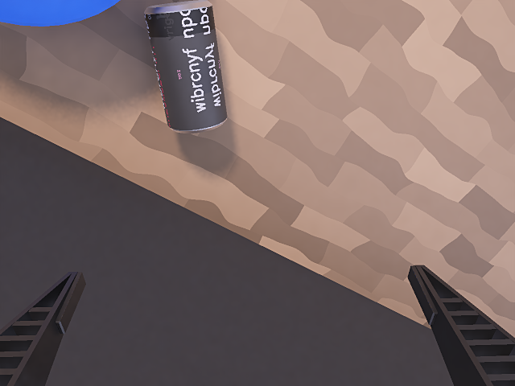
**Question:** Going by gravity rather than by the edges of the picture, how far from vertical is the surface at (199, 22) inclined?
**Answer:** 60°.

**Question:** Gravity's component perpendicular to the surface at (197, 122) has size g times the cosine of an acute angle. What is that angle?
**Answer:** 2°.

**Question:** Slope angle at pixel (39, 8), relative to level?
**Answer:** 57°.

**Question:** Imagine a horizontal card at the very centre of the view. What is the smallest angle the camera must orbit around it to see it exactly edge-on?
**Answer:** 60°.

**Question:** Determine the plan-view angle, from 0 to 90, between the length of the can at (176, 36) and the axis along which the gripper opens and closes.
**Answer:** 84°.

